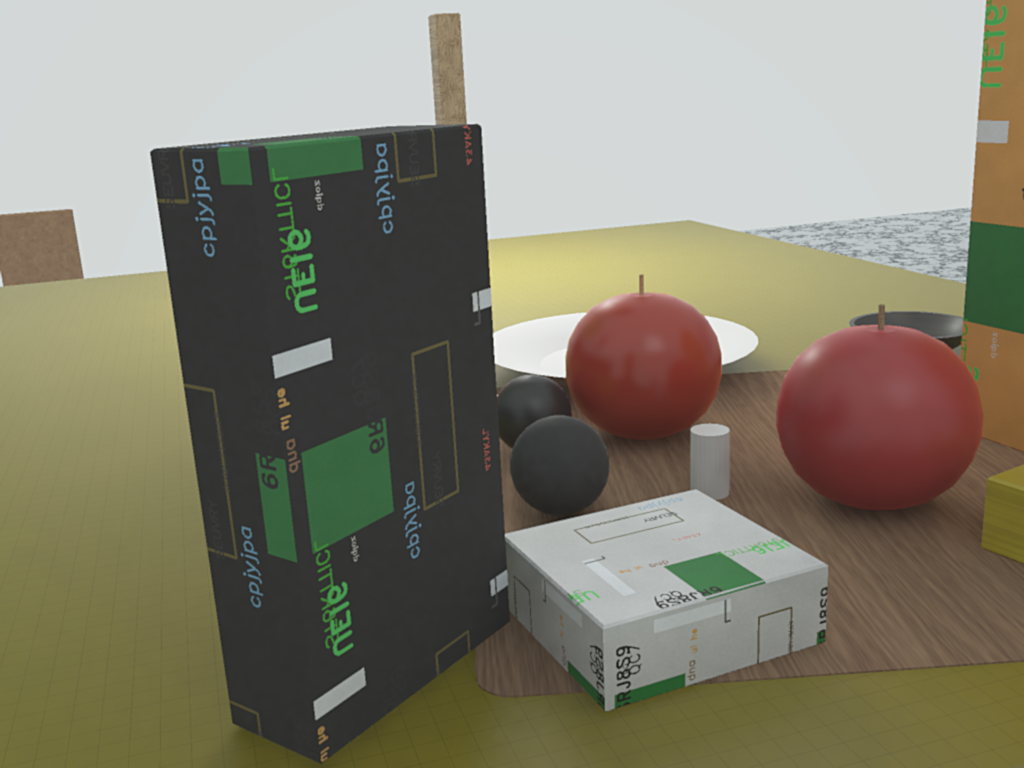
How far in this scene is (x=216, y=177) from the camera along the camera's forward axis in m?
0.25

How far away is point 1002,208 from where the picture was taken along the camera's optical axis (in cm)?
48.1

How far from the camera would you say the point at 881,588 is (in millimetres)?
372

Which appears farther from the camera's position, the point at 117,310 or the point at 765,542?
the point at 117,310

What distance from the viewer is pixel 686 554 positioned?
0.34 meters

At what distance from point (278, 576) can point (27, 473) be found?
0.32 meters

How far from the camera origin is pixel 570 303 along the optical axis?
874mm

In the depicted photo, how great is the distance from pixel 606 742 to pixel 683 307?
0.878 ft

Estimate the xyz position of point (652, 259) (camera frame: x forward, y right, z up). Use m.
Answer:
(1.061, 0.143, 0.127)

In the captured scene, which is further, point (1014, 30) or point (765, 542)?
point (1014, 30)

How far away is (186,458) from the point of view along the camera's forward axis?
21.53 inches

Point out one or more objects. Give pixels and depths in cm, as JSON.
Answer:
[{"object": "box", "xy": [339, 414], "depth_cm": 27.9}, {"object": "ball", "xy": [559, 465], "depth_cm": 42.5}]

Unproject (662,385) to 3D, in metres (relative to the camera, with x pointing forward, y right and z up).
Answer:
(0.498, 0.072, -0.001)

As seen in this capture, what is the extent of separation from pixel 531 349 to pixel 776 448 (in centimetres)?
22.2

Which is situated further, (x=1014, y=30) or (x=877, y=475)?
(x=1014, y=30)

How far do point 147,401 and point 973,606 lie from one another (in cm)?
49.3

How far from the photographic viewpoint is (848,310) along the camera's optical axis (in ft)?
2.62

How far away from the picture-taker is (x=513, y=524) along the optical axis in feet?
1.45
